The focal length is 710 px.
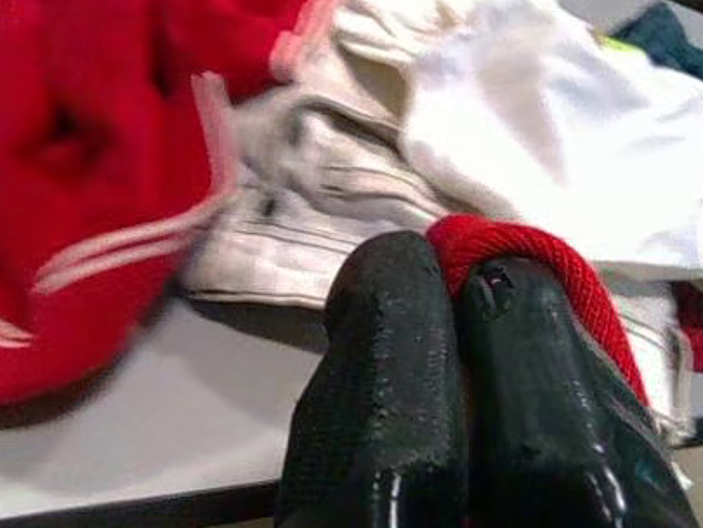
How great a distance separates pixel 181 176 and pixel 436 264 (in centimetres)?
16.5

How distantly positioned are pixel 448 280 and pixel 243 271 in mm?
164

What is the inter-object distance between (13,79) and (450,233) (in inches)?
8.15

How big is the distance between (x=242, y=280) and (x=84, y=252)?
51mm

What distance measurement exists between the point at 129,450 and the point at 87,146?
0.322 feet

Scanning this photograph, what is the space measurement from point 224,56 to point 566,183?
13.5 centimetres

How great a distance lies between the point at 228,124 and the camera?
0.25 meters

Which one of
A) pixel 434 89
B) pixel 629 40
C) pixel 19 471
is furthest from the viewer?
pixel 629 40

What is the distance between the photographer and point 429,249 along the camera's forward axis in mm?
84

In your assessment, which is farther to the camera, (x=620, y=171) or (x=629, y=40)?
(x=629, y=40)

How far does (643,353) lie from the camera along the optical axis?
225mm

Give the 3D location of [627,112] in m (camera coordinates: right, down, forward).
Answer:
(0.110, -0.060, 0.272)

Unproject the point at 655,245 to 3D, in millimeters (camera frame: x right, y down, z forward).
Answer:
(103, -6, 234)

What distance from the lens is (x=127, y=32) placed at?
0.24 metres

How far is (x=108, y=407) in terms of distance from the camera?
23.1 centimetres

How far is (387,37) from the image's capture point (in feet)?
0.98

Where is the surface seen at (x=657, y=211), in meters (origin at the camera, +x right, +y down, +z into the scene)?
(0.109, -0.019, 0.247)

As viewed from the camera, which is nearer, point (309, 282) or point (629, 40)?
point (309, 282)

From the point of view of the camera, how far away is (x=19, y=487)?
20.7 centimetres

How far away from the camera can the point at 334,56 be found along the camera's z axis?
0.961 ft

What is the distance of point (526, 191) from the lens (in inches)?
9.39

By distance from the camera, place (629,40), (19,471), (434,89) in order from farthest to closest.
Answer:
(629,40) → (434,89) → (19,471)

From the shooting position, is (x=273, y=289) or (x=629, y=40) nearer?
(x=273, y=289)
